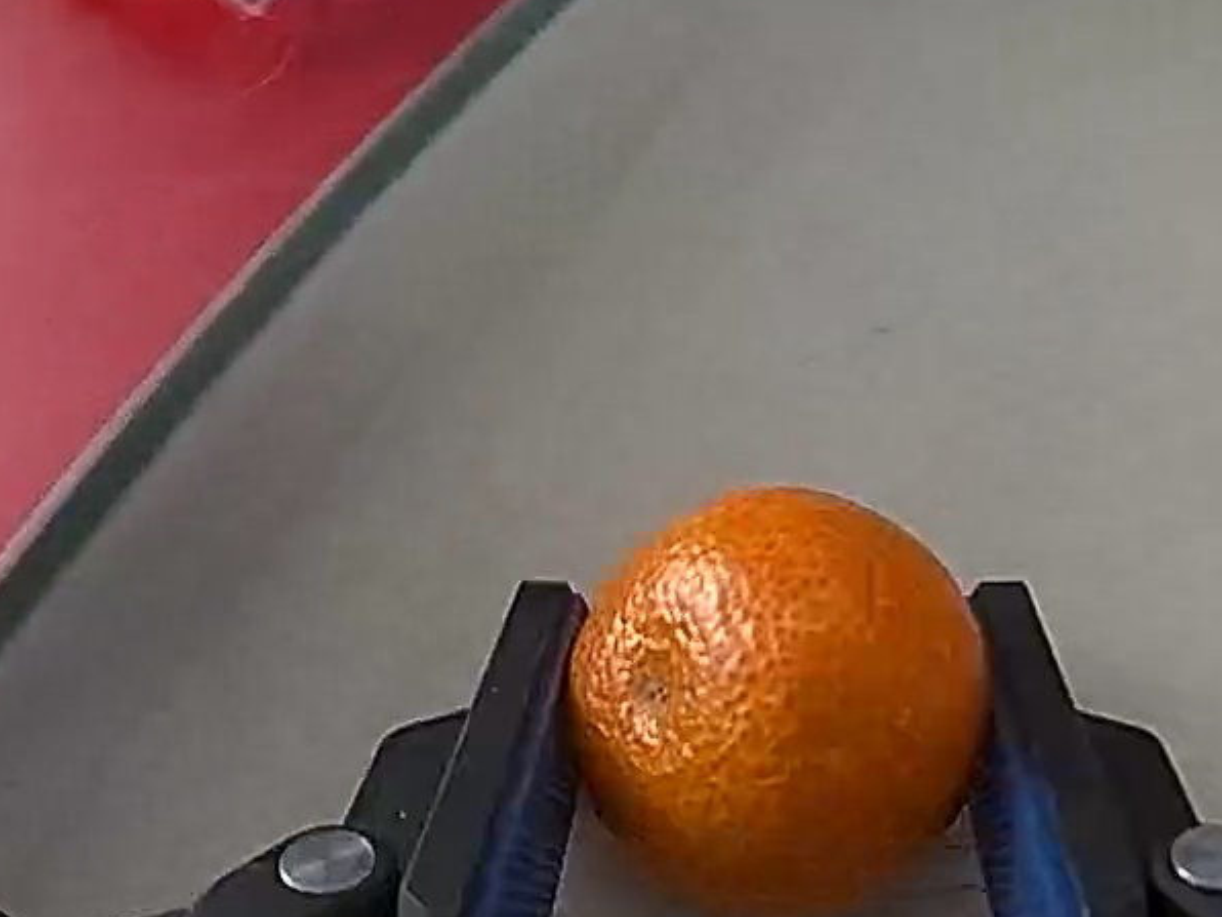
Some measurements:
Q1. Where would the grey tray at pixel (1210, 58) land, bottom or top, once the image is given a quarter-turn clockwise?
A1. Bottom.

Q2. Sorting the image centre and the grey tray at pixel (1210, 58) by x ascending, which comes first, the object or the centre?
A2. The centre.

